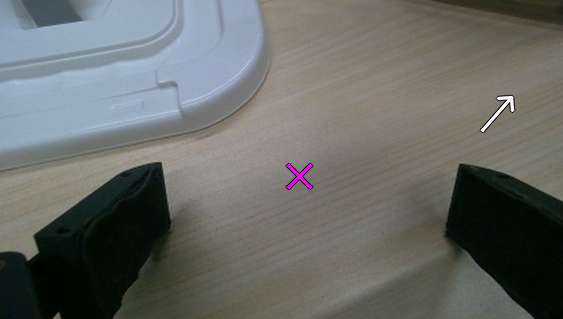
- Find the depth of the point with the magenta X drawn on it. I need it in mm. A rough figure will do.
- 107 millimetres
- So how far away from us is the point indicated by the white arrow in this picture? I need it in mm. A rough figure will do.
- 121 millimetres
